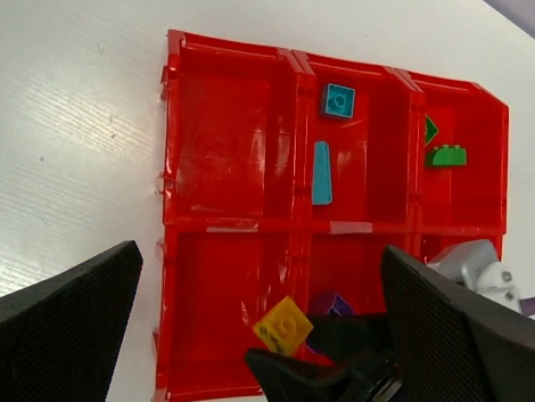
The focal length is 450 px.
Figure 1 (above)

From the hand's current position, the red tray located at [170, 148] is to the left.
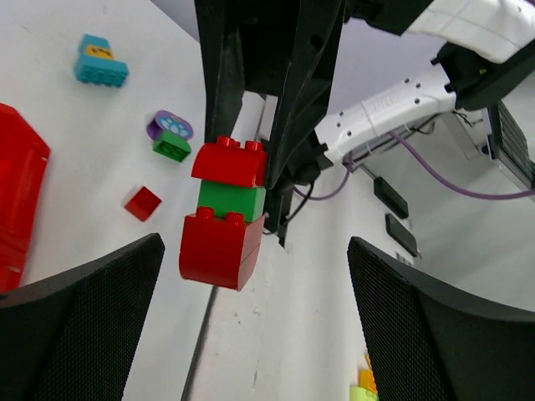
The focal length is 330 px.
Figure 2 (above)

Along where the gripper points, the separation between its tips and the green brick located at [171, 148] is 28.2 cm.
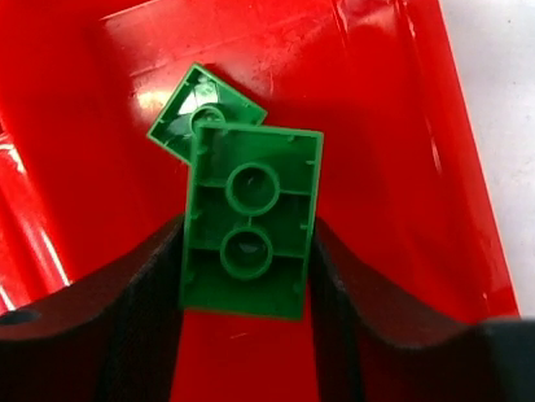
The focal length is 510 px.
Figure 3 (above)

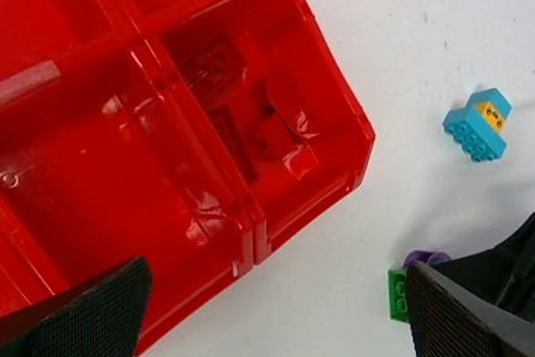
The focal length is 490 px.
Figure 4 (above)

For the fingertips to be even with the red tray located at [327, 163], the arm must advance 21.6 cm.
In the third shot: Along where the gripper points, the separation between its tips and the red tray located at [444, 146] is 0.5 cm.
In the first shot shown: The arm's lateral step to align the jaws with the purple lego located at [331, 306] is 6.1 cm to the right.
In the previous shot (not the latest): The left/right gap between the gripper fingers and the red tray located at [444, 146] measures 5.1 cm to the right.
